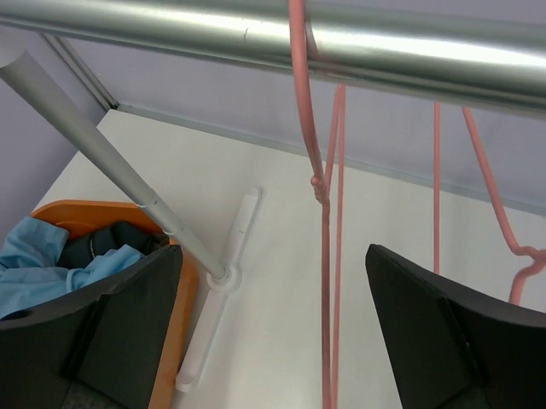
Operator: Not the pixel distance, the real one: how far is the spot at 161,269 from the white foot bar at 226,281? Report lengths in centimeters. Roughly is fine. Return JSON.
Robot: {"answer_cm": 46}
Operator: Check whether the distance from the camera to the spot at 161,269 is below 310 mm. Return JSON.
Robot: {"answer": true}
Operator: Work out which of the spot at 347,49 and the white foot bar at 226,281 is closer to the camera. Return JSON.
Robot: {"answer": "spot at 347,49"}
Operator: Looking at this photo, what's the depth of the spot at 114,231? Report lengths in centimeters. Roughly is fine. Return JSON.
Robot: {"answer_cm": 53}
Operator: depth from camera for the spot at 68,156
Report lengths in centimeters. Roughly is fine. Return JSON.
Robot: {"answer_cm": 83}
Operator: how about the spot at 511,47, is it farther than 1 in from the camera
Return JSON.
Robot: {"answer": true}
